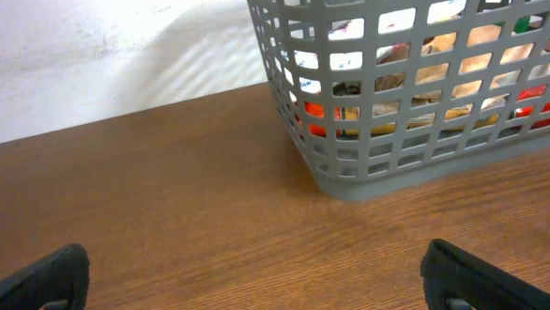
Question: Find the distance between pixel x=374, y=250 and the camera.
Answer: 28.3 cm

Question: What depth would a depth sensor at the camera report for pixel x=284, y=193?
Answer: 35.8 cm

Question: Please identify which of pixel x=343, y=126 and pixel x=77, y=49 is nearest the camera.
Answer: pixel x=343, y=126

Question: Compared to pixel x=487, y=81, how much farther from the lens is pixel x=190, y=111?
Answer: 31.2 cm

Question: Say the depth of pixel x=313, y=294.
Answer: 25.7 cm

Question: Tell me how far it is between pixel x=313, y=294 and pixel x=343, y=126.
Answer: 14.4 cm

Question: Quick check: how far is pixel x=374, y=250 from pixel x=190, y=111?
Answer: 41.2 cm

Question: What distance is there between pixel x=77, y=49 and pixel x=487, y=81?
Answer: 59.5 cm

